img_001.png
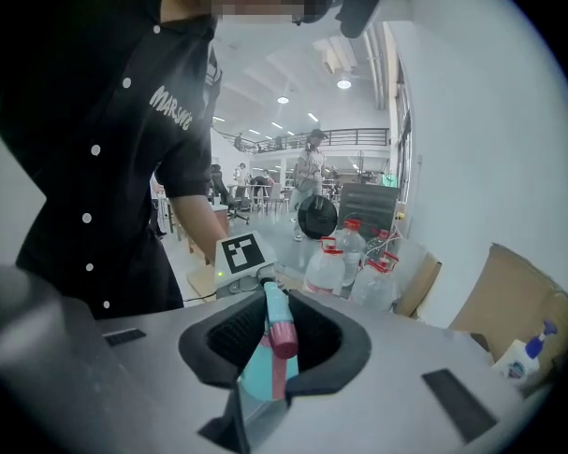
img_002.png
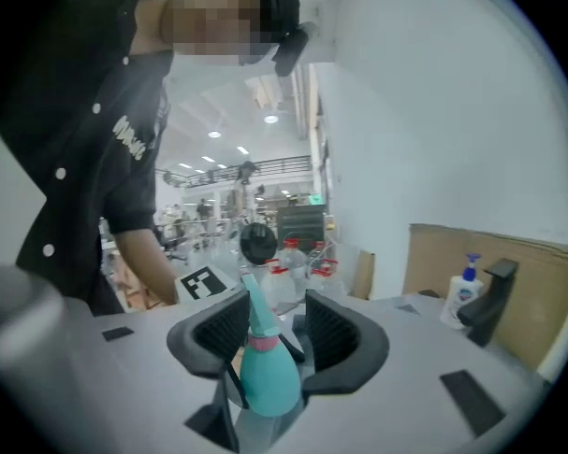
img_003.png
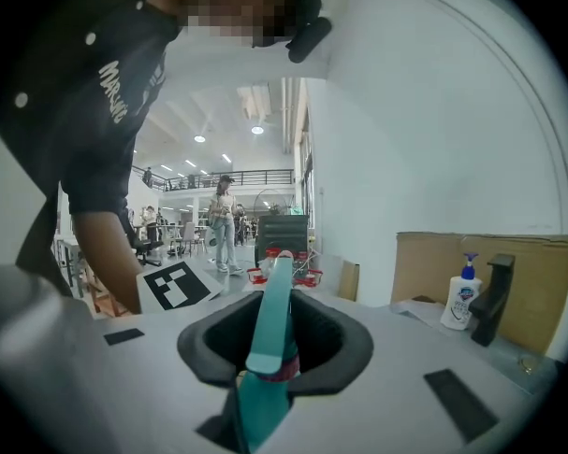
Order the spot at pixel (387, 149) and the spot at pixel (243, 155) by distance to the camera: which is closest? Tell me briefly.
The spot at pixel (387, 149) sits closer.
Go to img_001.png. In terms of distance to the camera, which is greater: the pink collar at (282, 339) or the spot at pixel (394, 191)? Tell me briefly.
The spot at pixel (394, 191) is deeper.
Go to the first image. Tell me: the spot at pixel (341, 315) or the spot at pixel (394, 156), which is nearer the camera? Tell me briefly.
Pretty sure it's the spot at pixel (341, 315).
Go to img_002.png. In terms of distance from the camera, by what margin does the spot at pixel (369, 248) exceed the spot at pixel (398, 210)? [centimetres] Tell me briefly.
Roughly 37.4 cm.
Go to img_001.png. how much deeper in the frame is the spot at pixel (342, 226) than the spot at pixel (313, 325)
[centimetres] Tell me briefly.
Close to 121.5 cm.
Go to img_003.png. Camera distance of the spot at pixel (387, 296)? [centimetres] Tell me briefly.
59.5 cm from the camera.
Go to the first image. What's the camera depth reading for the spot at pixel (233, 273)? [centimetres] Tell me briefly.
It's 19.2 cm away.
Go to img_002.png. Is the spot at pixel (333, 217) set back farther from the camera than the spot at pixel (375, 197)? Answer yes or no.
yes
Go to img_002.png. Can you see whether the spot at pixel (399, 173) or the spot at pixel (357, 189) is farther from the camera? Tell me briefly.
The spot at pixel (357, 189), I'd say.
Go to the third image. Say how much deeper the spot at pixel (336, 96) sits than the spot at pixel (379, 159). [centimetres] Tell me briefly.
That's about 34.7 cm.
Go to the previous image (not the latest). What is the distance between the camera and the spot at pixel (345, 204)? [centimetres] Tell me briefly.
Around 142.2 cm.
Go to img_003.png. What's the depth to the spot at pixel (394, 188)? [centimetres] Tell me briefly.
55.1 cm.
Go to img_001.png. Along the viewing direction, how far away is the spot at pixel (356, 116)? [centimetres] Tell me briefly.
I'd estimate 411.5 cm.
